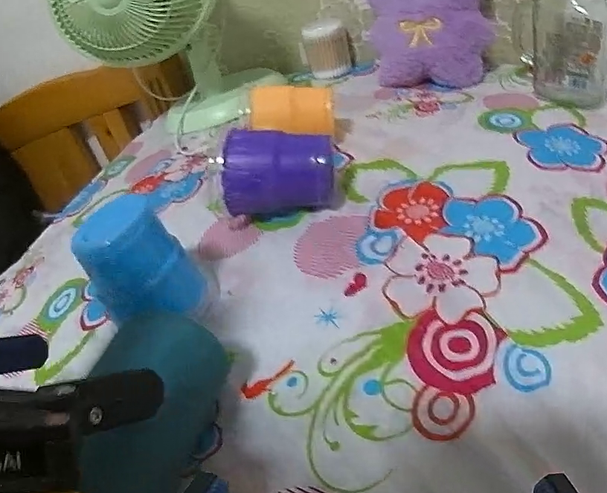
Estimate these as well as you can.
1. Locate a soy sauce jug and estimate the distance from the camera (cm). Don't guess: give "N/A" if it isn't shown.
N/A
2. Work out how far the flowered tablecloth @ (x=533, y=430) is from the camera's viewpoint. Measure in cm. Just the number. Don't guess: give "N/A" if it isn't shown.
16.4
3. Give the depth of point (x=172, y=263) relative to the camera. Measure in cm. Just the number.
26.0
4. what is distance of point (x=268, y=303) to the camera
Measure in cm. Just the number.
27.2
